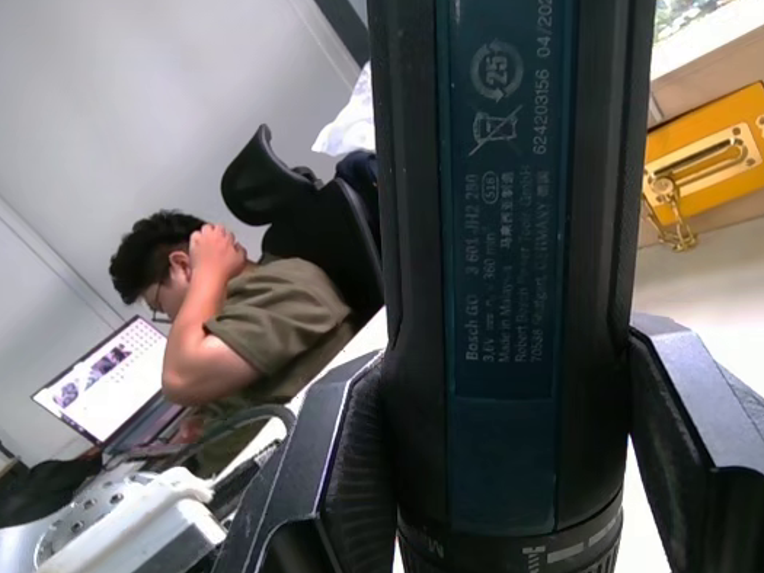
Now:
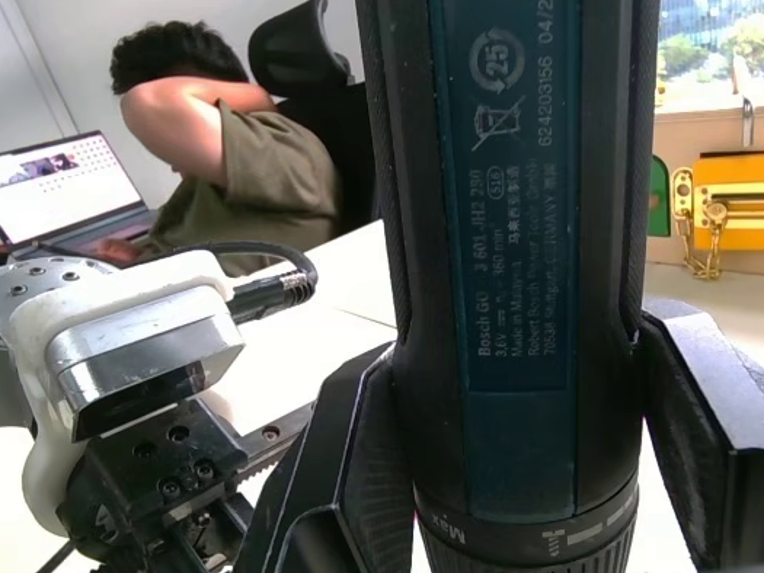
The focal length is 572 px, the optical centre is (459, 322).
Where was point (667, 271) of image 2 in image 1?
[649, 253]
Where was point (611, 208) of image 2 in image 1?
on the gripper
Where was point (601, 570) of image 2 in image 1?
on the gripper
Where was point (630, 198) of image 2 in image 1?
on the gripper
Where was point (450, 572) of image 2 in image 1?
on the gripper
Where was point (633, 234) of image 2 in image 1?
on the gripper
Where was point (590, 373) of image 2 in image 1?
on the gripper
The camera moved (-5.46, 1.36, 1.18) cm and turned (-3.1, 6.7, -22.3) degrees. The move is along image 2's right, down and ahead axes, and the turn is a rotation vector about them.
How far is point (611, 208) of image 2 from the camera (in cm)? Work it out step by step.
Match in image 1: it moves with the camera, so can't triangulate
Estimated depth ≈ 6.7 cm
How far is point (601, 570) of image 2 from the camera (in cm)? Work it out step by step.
Match in image 1: it moves with the camera, so can't triangulate
Estimated depth ≈ 8.8 cm
